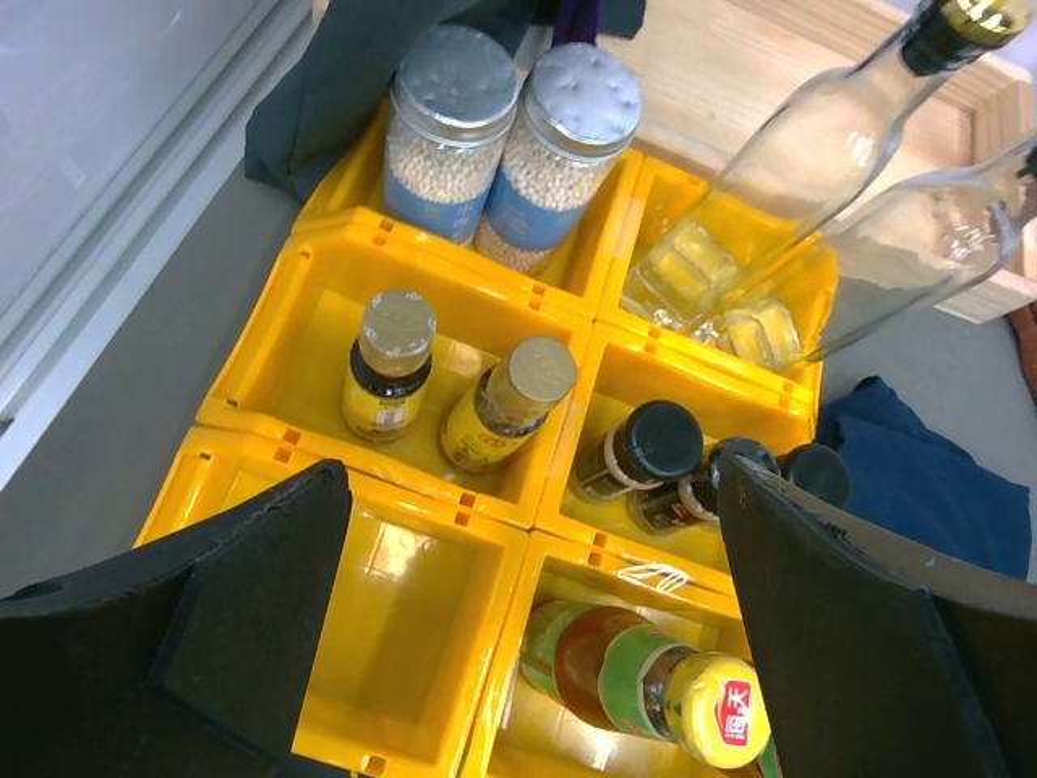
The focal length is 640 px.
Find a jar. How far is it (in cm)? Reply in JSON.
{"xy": [456, 85], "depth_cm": 27.9}
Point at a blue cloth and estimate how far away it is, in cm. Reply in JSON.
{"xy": [919, 487], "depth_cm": 43.6}
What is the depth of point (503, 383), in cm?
25.8
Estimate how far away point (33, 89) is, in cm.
34.0
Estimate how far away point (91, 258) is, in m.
0.40
